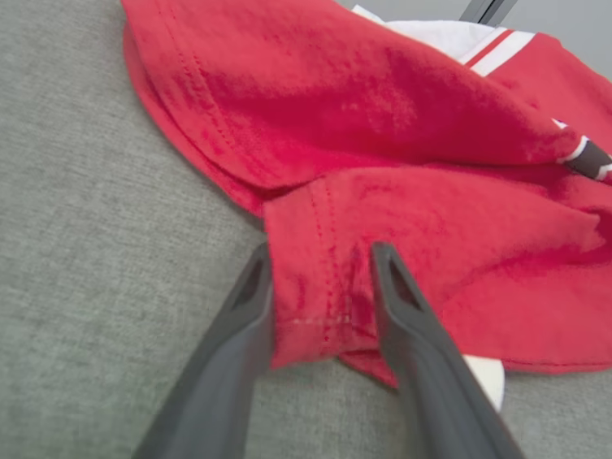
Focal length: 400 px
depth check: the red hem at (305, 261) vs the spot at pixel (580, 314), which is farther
The spot at pixel (580, 314) is further.
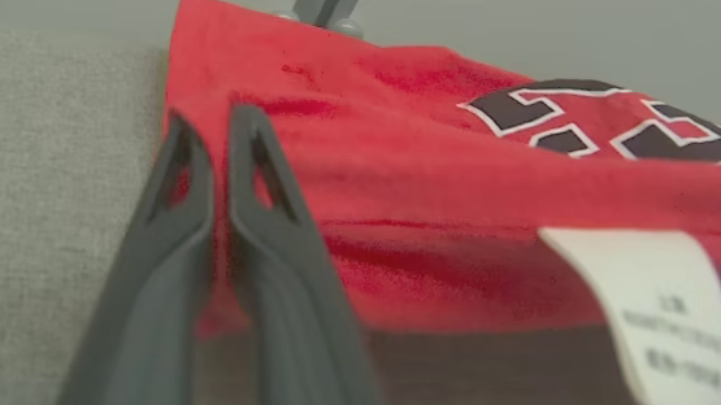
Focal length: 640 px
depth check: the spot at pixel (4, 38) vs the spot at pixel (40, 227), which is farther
The spot at pixel (4, 38) is further.
